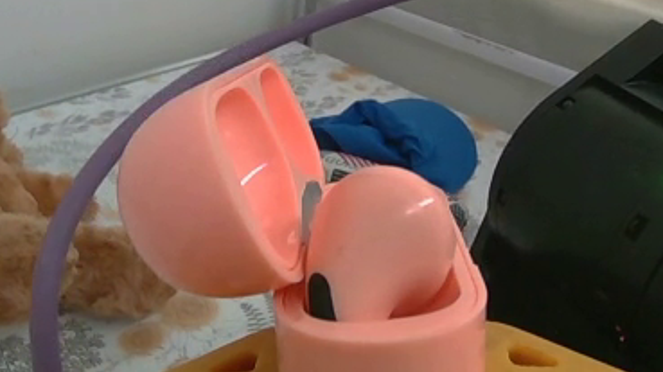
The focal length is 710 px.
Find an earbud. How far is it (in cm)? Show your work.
Position in the image: (383, 232)
Edges: (308, 244), (457, 244)
Apparent span = 457 - 308 = 149 px
True span ≈ 1.5 cm
Depth = focal length × true span / apparent span = 710 × 1.5 / 149 = 7.1 cm
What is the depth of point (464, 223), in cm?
63.8
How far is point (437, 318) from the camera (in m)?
0.06
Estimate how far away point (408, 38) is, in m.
1.03
